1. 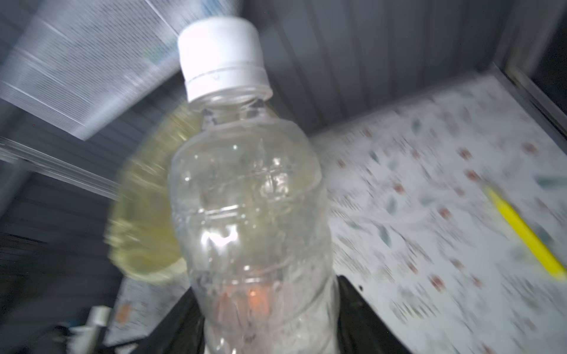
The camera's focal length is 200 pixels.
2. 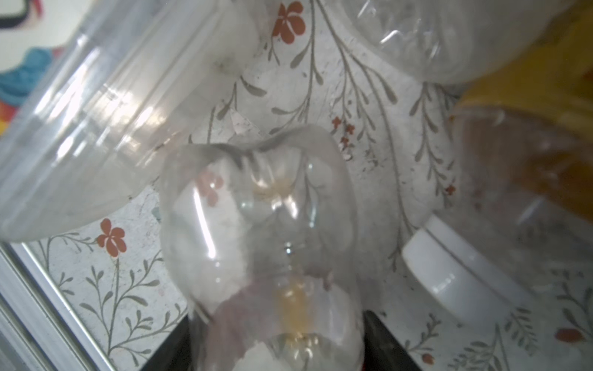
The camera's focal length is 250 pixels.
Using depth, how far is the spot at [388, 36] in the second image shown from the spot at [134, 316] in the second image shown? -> 18.3 centimetres.
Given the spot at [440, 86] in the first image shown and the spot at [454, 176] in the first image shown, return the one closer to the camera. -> The spot at [454, 176] in the first image shown.
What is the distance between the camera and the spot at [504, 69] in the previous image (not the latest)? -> 40.2 centimetres.
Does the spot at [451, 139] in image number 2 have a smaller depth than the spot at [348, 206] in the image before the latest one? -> Yes.
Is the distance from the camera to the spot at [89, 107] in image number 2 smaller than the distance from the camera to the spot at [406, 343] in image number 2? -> Yes.
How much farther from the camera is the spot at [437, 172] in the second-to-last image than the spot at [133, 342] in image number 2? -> 22.9 centimetres.
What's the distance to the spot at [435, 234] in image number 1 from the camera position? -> 33.4 centimetres.
